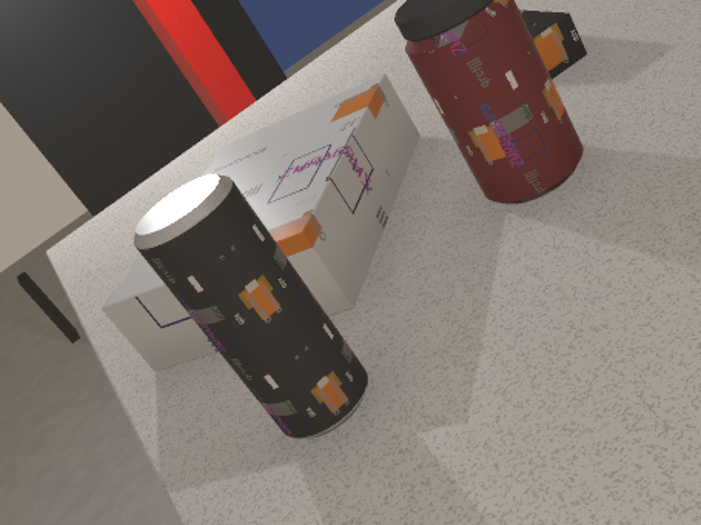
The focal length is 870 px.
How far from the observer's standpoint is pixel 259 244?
40.0cm

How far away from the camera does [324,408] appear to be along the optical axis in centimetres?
42.6

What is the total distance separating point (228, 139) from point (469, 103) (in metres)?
0.57

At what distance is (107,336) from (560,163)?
39.6 cm

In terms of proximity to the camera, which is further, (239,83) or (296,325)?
(239,83)

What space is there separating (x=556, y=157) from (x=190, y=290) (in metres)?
0.23

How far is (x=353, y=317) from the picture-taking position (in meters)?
0.52

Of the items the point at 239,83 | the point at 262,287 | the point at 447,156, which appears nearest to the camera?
the point at 262,287

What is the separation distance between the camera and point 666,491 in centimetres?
29.8

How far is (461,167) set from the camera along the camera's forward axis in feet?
2.00

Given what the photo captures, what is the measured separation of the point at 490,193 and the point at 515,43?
94 mm

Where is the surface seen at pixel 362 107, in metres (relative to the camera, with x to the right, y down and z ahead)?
(0.009, -0.114, 0.636)

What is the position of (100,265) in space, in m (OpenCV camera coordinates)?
(-0.246, 0.003, 0.876)

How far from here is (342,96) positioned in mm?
686

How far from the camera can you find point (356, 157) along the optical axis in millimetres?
590

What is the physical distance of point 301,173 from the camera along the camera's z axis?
588 mm

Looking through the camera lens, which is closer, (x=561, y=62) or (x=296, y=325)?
(x=296, y=325)

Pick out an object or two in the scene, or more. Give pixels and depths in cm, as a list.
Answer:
- box (304, 200): 54.2 cm
- jar (490, 85): 47.6 cm
- can (253, 305): 39.9 cm
